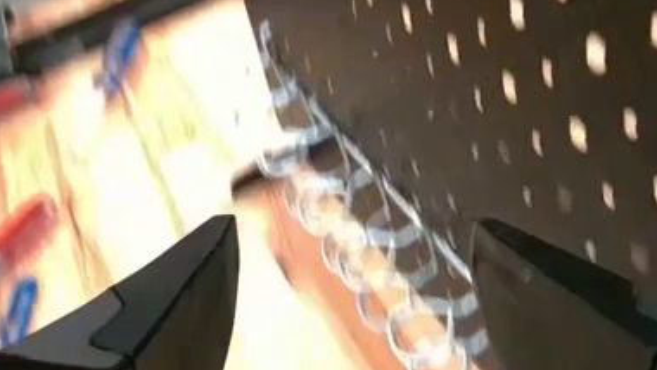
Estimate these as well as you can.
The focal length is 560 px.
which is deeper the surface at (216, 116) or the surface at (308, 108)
The surface at (216, 116), it's more distant.
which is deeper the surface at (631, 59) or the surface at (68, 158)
The surface at (68, 158), it's more distant.
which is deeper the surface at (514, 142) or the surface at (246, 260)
The surface at (246, 260), it's more distant.
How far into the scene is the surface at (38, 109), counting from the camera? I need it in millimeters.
The depth is 556 millimeters.
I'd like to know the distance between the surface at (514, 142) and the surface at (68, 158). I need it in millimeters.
Straight line: 439 millimeters.
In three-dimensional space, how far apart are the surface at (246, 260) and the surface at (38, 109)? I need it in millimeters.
~316 millimeters
